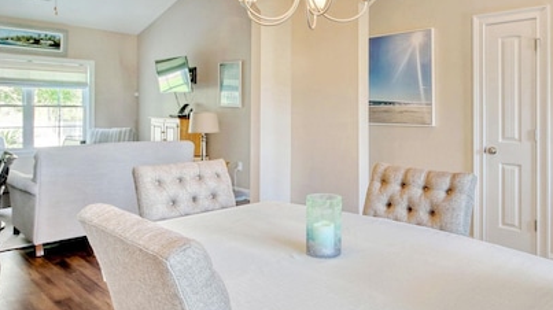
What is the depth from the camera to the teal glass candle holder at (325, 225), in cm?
154.4
